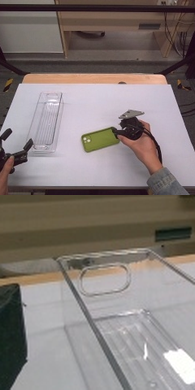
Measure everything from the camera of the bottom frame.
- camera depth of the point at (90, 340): 219 millimetres
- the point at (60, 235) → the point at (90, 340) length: 1338 millimetres
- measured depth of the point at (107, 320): 363 millimetres
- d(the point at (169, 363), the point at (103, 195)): 1297 millimetres
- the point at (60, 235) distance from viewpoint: 1516 millimetres
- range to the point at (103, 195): 1483 millimetres
